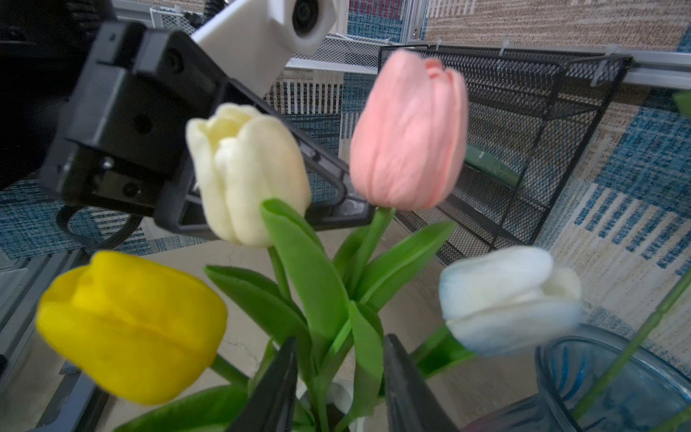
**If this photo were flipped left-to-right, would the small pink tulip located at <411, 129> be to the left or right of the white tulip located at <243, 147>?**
left

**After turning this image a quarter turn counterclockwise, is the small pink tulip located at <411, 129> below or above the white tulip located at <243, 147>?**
above

